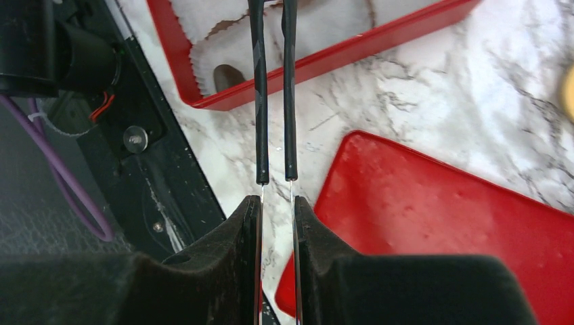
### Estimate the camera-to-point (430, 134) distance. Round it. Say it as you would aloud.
twenty-six centimetres

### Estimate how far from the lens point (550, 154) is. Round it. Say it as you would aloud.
twenty-four centimetres

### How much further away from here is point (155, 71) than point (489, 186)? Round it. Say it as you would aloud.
six centimetres

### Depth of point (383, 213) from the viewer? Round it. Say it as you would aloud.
twenty-eight centimetres

